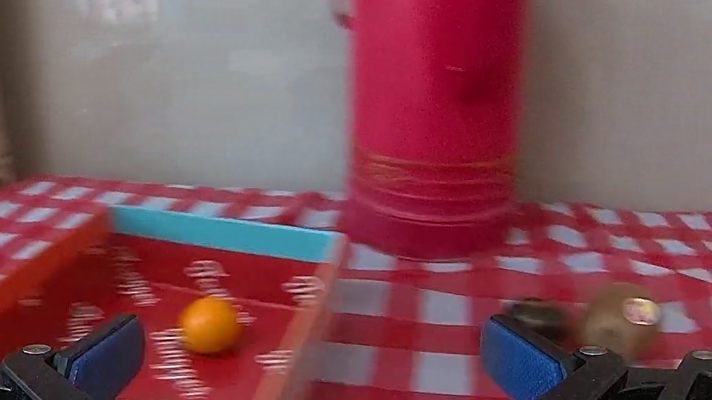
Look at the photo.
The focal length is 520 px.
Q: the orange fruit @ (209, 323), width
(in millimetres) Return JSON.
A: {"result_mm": 33}
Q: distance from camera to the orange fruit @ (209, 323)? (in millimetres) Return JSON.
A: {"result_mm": 276}
